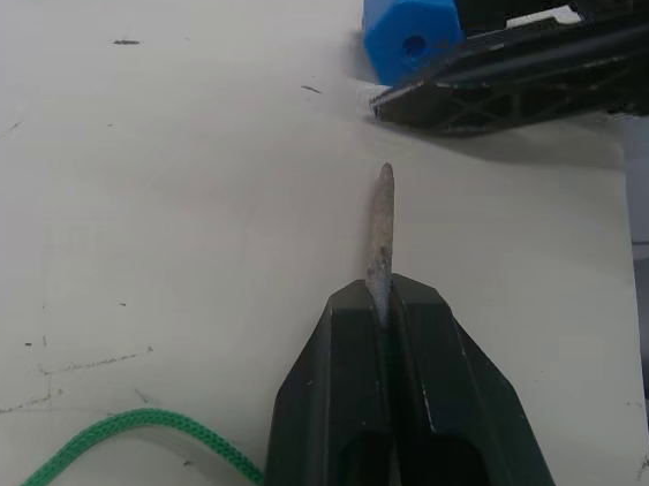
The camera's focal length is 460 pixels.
the point at (66, 291) distance from viewpoint = 3.8 inches
the point at (521, 361)–the point at (66, 291) distance = 3.9 inches
camera-nearest of the point at (345, 111) and the point at (521, 361) = The point at (521, 361)
camera depth of the point at (455, 134) = 5.3 inches
